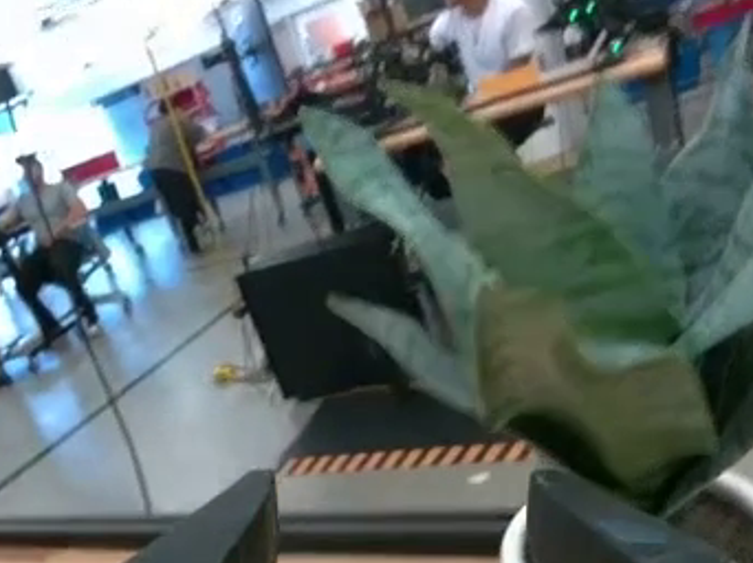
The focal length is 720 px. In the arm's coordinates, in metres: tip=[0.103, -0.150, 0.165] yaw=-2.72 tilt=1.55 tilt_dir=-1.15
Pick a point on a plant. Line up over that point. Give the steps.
Plant: at (615, 328)
Spot straight below the gripper: below the image
Error right in the image: about 0.060 m
Error up in the image: about 0.092 m
Image right, in the arm's axes = (cos(yaw), sin(yaw)) = (cos(-2.72), sin(-2.72)) = (-0.912, -0.409)
Image up, in the arm's axes = (-sin(yaw), cos(yaw)) = (0.409, -0.912)
Move = error right * image right + error up * image up = 0.060 * (-0.912, -0.409) + 0.092 * (0.409, -0.912) = (-0.017, -0.108) m
Target = tip + move = (0.103, -0.150) + (-0.017, -0.108) = (0.086, -0.258) m
Distance to move = sqrt((-0.017)^2 + (-0.108)^2) = 0.109 m
Lined up to begin with (within 0.02 m)? 0.109 >= 0.02, so no
